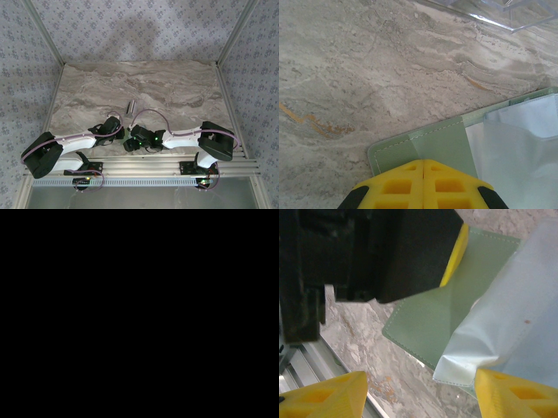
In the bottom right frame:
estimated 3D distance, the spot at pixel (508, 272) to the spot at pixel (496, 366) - 5.9 cm.
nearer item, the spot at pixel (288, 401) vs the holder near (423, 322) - The spot at pixel (288, 401).
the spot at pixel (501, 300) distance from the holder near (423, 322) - 5.9 cm.
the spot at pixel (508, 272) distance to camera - 10.8 cm.
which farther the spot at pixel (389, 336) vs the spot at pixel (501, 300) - The spot at pixel (389, 336).
